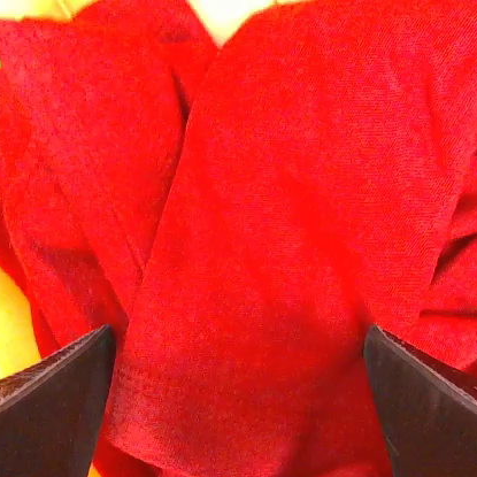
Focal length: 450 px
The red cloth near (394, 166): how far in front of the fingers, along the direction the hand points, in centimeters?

about 3.7 cm

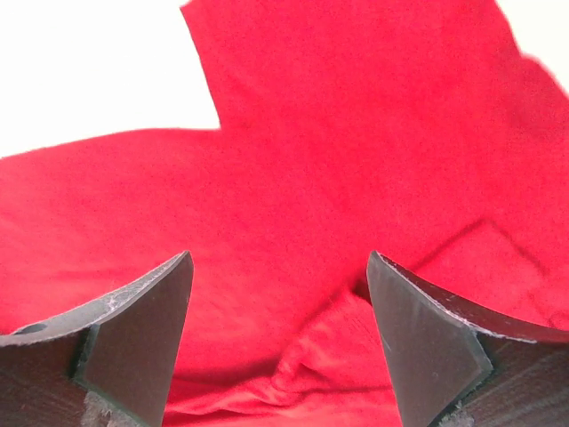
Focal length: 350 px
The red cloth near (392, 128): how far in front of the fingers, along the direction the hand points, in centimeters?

about 12.2 cm

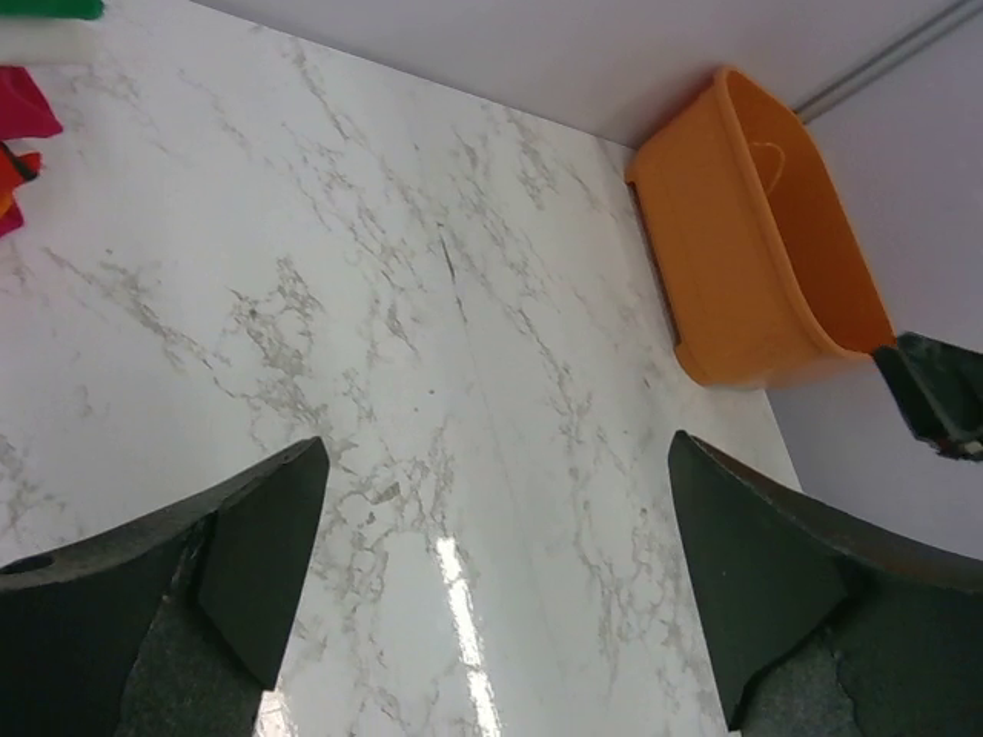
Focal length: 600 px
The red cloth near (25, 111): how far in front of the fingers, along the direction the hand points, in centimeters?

about 17.7 cm

